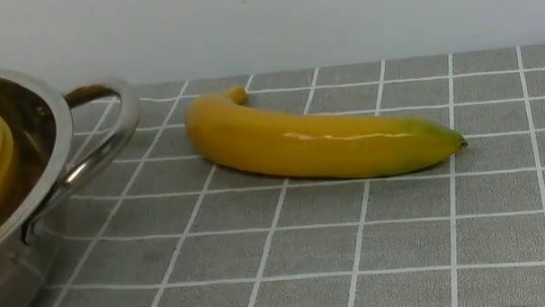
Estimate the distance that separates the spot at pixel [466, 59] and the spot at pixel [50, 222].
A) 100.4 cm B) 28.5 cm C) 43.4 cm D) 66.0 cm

B

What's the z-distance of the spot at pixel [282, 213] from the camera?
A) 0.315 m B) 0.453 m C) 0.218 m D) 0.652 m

B

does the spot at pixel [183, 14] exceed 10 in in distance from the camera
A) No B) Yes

B

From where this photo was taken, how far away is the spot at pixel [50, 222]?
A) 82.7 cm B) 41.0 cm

B

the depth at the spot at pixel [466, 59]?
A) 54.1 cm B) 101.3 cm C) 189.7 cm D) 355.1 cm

A

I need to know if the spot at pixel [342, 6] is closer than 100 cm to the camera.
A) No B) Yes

B

